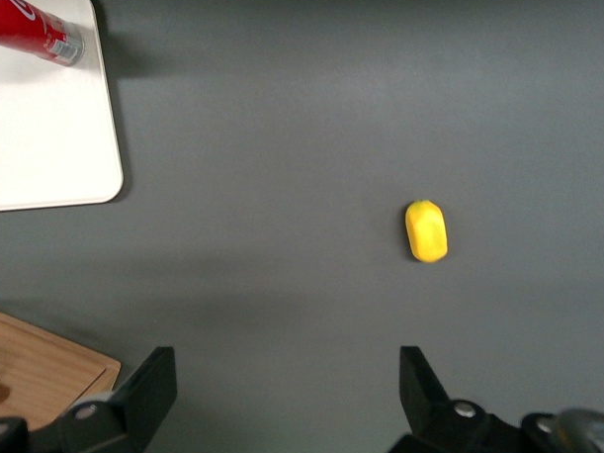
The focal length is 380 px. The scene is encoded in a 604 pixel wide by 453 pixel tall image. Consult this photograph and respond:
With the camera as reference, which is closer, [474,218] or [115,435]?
[115,435]

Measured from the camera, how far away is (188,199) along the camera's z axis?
0.504 m

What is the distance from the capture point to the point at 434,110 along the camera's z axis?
18.84 inches

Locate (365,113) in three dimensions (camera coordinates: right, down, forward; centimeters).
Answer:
(8.0, -14.4, 48.0)

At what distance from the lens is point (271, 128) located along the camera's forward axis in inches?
19.08

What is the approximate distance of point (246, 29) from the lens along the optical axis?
462 millimetres

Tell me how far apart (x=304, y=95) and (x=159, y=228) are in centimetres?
26.0

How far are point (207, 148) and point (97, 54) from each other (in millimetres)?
174

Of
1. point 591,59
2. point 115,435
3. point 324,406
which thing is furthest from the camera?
point 324,406

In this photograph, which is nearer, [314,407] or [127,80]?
[127,80]

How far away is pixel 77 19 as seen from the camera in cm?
46.0

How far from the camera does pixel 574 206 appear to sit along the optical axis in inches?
19.77

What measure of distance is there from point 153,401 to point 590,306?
615 mm

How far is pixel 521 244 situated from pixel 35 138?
658mm

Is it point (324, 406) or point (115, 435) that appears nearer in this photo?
point (115, 435)

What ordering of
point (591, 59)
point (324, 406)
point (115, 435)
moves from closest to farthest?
point (115, 435) → point (591, 59) → point (324, 406)

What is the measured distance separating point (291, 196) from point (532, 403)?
474 millimetres

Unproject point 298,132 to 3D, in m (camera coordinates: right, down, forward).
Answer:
(-0.005, -0.121, 0.486)

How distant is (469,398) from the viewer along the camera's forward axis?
561mm

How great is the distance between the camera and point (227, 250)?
0.518m

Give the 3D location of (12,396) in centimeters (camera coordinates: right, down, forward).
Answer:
(-32.9, 19.3, 43.6)

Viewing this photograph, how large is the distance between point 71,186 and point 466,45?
1.754 ft

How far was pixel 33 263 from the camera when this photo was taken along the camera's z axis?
524mm
